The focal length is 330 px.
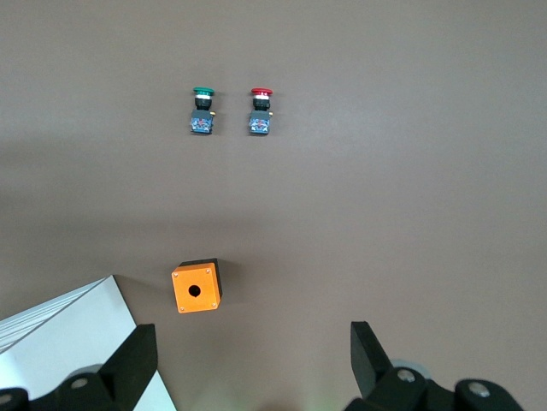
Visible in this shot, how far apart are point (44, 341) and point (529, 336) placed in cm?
86.1

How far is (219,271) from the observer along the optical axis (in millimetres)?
653

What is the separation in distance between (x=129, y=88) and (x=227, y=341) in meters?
0.526

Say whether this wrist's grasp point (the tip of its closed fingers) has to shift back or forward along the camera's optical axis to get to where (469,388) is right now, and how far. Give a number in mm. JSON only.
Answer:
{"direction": "back", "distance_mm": 68}

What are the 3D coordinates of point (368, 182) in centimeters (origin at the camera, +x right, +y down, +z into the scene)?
(17.7, -4.6, 62.9)

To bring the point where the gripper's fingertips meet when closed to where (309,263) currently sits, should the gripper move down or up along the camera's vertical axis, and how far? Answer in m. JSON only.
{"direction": "down", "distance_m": 0.051}

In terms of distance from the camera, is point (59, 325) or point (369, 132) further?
point (369, 132)

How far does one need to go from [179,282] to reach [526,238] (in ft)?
2.195

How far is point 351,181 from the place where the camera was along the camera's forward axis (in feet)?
2.062

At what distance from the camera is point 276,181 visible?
630 mm

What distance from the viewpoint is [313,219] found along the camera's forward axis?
0.639 meters

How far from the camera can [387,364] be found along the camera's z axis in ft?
0.376

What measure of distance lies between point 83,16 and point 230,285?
56.4 cm

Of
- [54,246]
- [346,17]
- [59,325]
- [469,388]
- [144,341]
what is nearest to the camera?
[469,388]

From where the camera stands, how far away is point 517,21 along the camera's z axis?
58.8cm

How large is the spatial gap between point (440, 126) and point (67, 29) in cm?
70.5

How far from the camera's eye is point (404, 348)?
674 mm

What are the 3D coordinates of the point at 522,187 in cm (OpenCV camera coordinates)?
(47.4, -3.6, 62.8)

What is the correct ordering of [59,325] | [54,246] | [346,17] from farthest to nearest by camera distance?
[54,246] → [346,17] → [59,325]

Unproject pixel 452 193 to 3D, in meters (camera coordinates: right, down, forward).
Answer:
(0.339, -0.026, 0.630)

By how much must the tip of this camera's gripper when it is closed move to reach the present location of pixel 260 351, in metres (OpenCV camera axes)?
(-0.021, 0.237, 0.513)

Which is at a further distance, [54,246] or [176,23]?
[54,246]

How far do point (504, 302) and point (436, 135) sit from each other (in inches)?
14.40

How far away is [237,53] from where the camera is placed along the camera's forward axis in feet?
1.962

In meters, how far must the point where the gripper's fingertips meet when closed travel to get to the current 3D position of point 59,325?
0.438

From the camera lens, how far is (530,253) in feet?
2.116

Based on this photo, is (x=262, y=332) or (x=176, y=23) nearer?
(x=176, y=23)
